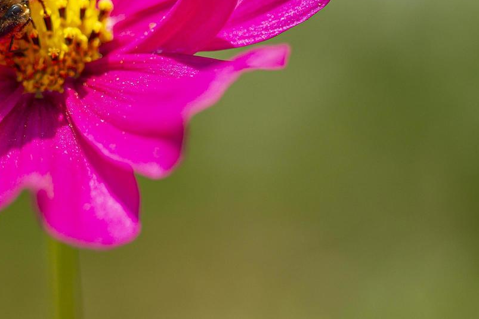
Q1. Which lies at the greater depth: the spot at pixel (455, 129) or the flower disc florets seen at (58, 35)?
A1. spot at pixel (455, 129)

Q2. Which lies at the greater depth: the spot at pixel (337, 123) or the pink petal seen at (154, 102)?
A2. spot at pixel (337, 123)

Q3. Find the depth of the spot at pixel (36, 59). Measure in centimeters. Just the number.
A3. 13.1

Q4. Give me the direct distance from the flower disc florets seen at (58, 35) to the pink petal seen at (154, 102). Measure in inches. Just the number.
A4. 0.7

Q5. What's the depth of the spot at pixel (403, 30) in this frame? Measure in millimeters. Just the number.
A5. 182

